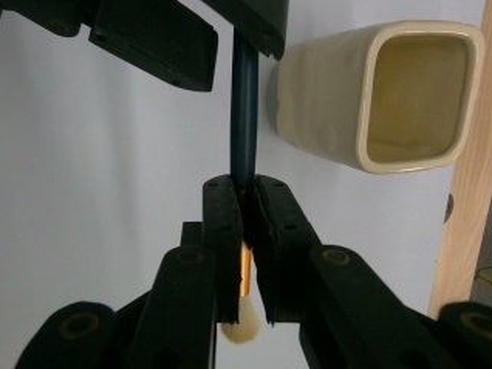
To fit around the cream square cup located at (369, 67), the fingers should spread 7.8 centimetres.
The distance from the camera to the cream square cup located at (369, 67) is 17.2 centimetres.
